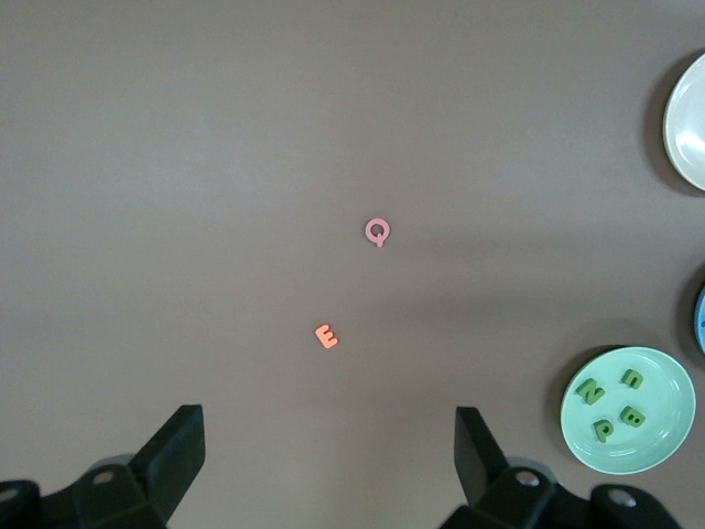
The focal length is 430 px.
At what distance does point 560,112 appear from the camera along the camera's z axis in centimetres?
57.5

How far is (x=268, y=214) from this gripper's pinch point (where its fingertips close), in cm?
45.7

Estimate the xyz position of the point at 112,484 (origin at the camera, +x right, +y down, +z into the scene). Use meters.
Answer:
(-0.058, 0.052, 0.102)

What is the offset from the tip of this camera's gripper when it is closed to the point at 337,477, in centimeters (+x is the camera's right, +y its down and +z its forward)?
(-1.8, 25.8, 48.9)

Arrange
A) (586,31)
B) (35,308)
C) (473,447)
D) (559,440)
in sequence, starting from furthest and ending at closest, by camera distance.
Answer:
(559,440) > (35,308) > (586,31) > (473,447)

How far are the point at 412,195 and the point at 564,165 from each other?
0.21 m

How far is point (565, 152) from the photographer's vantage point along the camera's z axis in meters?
0.58

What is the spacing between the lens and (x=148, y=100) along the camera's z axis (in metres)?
0.56

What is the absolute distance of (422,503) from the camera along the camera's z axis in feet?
2.18

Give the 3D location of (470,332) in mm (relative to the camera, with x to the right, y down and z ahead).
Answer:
(167, 92, 621)

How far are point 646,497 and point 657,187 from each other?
636 millimetres

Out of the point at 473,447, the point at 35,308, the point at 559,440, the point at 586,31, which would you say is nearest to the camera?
the point at 473,447

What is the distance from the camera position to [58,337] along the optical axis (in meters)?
0.61

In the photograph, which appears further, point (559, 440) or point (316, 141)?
point (559, 440)

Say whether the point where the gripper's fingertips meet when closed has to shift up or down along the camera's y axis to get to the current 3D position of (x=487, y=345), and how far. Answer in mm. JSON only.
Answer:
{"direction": "down", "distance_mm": 50}

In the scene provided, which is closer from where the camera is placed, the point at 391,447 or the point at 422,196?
the point at 422,196

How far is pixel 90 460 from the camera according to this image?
639 mm

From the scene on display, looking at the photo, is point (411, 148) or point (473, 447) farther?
point (411, 148)

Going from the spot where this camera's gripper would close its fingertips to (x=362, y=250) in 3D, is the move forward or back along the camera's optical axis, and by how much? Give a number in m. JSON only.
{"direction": "forward", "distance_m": 0.433}

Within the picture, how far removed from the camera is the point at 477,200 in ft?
1.94

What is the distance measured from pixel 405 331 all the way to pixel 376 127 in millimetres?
287

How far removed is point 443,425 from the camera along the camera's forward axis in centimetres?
64.3

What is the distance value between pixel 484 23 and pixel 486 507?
61.1 cm

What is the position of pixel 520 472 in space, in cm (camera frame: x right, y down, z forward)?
(4.2, 5.2, 10.8)

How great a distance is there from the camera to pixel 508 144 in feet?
1.90

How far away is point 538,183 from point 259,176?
0.38m

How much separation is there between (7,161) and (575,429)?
888 mm
